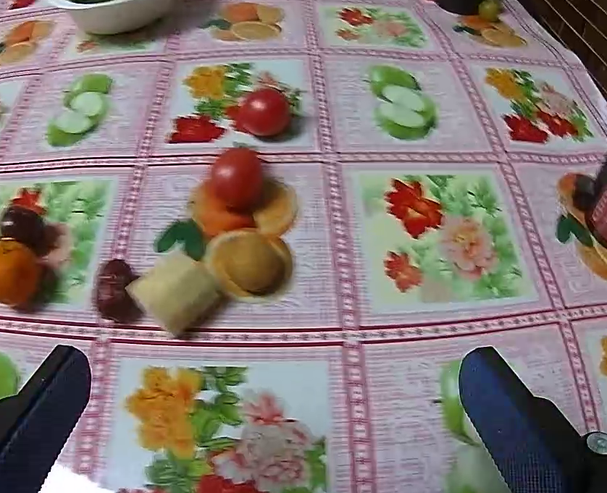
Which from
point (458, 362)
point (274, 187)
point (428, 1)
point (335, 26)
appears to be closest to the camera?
point (458, 362)

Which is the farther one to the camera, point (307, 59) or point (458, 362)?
point (307, 59)

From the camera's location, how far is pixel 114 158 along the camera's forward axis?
276mm

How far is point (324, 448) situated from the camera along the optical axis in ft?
0.59

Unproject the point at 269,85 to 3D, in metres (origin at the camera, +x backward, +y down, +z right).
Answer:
(-0.322, -0.122, -0.025)

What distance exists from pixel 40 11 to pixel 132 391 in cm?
44.5

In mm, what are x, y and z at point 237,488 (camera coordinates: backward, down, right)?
(-168, 103, -26)

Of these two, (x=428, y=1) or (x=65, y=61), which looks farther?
(x=428, y=1)

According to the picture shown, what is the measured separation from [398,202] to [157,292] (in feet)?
0.49

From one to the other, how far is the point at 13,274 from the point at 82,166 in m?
0.10

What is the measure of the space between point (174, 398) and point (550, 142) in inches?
12.28

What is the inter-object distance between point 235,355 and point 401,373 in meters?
0.08

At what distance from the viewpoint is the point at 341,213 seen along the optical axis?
10.16 inches

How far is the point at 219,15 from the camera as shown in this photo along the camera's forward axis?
1.271ft

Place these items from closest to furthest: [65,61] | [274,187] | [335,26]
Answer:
1. [274,187]
2. [65,61]
3. [335,26]

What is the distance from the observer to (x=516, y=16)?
42.8 cm

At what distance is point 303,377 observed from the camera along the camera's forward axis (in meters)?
0.20

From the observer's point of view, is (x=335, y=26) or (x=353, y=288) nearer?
(x=353, y=288)

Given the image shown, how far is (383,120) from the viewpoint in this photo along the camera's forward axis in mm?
307

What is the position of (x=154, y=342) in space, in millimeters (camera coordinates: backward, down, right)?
(-206, 48, -72)

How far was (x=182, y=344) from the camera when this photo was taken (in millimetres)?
207

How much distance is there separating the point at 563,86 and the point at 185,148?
0.33m

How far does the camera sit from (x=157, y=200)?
0.26 metres
